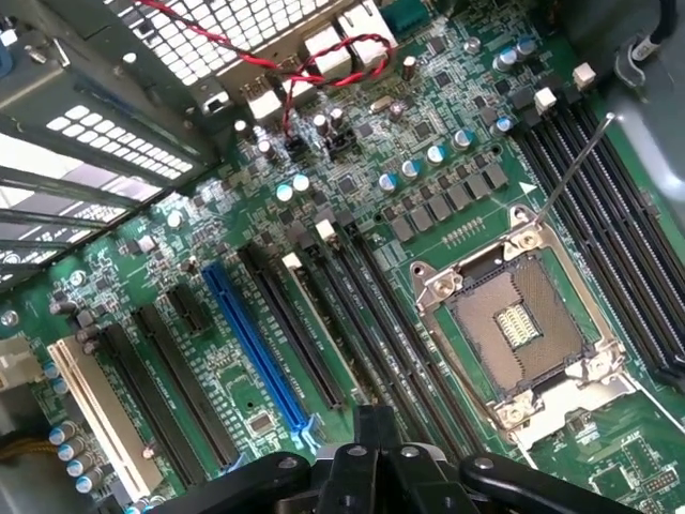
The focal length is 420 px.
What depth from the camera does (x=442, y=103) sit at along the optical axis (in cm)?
20.8

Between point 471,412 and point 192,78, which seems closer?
point 192,78

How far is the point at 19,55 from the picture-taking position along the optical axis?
0.10 meters

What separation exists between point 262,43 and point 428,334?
0.497ft

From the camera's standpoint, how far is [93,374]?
0.675ft

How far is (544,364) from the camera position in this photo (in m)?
0.20

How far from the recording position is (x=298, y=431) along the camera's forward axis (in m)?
0.20

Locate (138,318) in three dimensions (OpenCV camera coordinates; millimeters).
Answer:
(-99, 27, 203)

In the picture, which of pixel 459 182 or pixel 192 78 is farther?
pixel 459 182

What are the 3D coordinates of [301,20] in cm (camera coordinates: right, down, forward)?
(-1.7, -9.9, 17.2)

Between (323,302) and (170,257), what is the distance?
0.267 ft

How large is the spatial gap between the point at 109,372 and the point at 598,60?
284mm

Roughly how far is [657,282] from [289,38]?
0.667 ft

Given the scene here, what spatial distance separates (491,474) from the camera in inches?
3.53

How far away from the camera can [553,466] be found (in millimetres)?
207

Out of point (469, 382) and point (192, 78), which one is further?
point (469, 382)

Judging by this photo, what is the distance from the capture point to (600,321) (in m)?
0.20

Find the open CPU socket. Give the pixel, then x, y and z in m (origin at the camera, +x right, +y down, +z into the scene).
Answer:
(519,331), at (0.088, 0.034, 0.207)
